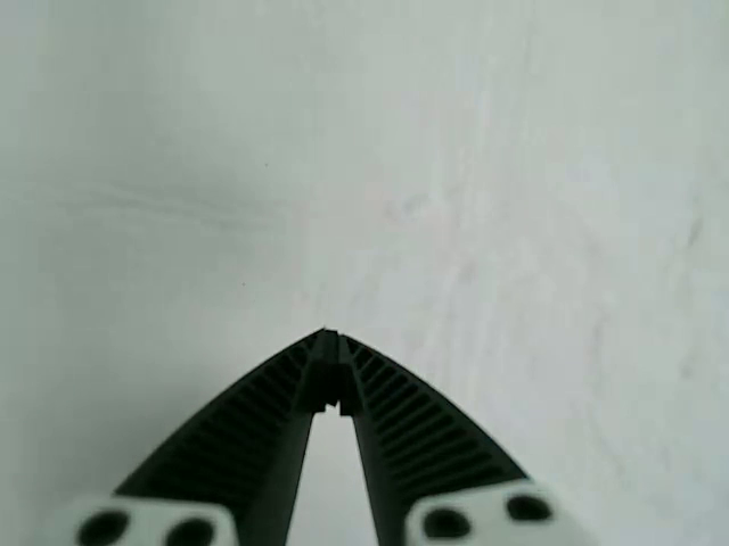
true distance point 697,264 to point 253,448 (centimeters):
17
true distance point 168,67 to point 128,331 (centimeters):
11
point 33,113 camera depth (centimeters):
22
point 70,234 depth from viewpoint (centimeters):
22
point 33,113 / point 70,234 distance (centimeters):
6
